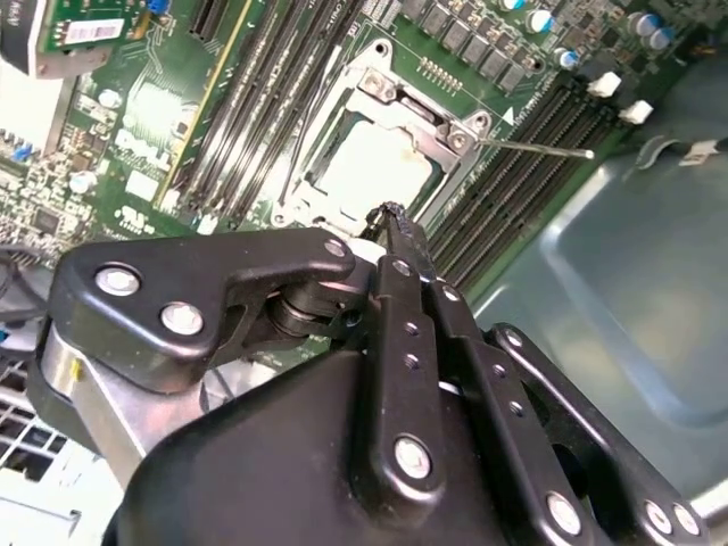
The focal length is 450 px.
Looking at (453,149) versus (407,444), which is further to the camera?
(453,149)

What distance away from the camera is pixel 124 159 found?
0.718 ft

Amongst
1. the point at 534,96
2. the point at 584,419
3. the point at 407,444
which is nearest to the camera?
the point at 407,444

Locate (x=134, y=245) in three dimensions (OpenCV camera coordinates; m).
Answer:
(-0.041, -0.004, 0.082)

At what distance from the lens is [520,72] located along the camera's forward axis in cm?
19.4

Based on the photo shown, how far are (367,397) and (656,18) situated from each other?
0.20 metres

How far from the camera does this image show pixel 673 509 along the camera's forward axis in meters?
0.09

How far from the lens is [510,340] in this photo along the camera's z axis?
121 mm

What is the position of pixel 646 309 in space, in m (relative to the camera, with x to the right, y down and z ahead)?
(0.105, 0.015, 0.165)

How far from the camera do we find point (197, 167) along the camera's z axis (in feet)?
0.71

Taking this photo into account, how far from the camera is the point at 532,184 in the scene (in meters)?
0.23

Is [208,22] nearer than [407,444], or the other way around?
[407,444]

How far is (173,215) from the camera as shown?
0.23 meters

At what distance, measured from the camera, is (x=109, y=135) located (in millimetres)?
213

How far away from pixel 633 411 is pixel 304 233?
0.407 feet

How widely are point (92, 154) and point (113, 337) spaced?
0.19 meters

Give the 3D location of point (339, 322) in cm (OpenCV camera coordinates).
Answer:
(-0.6, 1.4, 11.7)

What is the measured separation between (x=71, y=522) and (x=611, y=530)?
262 millimetres

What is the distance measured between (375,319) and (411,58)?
14.4 cm

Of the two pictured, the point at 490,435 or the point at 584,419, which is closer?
the point at 490,435

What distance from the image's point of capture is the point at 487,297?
256 mm

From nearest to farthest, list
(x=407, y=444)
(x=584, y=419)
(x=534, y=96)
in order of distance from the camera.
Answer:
(x=407, y=444), (x=584, y=419), (x=534, y=96)

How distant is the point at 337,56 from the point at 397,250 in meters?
0.10
